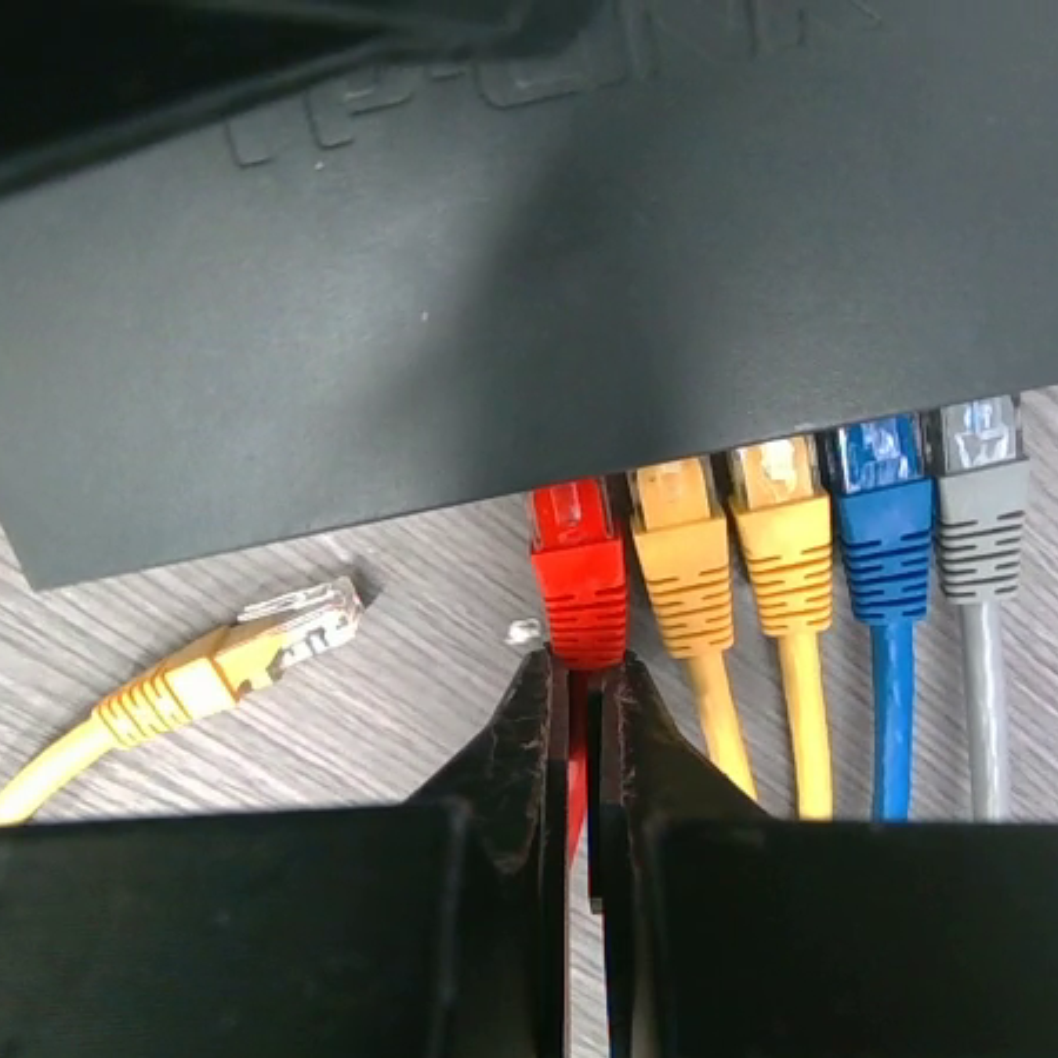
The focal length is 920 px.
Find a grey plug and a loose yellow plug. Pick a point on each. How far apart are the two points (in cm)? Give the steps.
Grey plug: at (981, 506), depth ≈ 12.8 cm
Loose yellow plug: at (302, 624), depth ≈ 14.2 cm
Difference across the image ≈ 10.1 cm
Depth difference = 14.2 - 12.8 = 1.4 cm
Straight-line distance = √(difference across the image² + depth difference²) = √(10.1² + 1.4²) = 10.2 cm
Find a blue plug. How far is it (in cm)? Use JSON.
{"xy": [882, 530], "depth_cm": 12.9}
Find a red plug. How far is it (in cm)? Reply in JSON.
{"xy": [579, 565], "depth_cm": 12.8}
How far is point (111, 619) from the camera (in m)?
0.15
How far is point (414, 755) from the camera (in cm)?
16.1
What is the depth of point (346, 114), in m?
0.10
